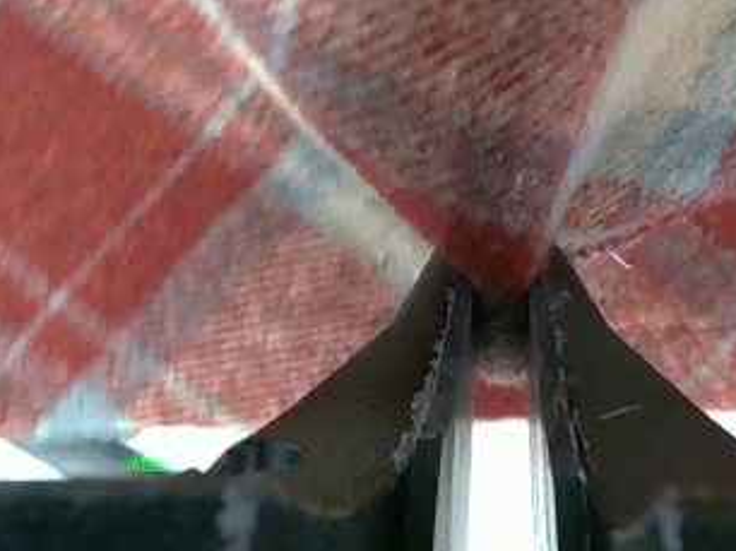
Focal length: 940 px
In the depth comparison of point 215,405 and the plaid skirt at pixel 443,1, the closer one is the plaid skirt at pixel 443,1.
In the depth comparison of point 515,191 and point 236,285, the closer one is point 515,191.
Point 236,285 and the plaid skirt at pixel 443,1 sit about 62 mm from each other.
